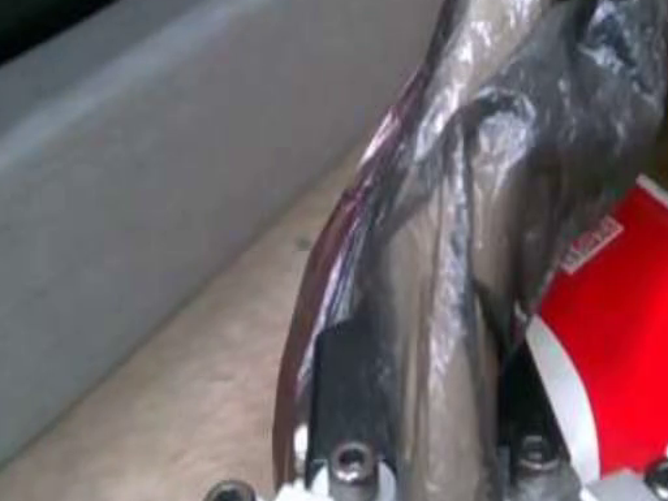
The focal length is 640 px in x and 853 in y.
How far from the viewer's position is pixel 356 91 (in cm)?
58.5

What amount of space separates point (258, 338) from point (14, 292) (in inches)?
6.45

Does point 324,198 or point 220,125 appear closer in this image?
point 220,125

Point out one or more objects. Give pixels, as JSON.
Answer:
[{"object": "liner", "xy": [509, 112]}]

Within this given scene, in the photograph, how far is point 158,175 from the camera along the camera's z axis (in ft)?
1.376

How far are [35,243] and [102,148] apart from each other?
2.15 inches

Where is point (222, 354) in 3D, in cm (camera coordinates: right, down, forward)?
(-7.9, 5.6, 45.2)

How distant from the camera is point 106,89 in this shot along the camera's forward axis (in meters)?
0.363

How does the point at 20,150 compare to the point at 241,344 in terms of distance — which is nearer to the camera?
the point at 20,150

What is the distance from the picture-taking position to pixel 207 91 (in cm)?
42.9

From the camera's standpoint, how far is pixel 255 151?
1.624 ft

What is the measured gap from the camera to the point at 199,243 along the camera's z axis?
475 mm

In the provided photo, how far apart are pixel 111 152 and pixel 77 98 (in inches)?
1.44

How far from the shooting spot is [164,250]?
447mm

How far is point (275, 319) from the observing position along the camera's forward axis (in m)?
0.476

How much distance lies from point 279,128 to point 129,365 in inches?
6.96

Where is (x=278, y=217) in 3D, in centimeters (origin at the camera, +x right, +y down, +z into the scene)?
(-4.7, -2.0, 53.4)

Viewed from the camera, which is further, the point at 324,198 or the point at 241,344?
the point at 324,198
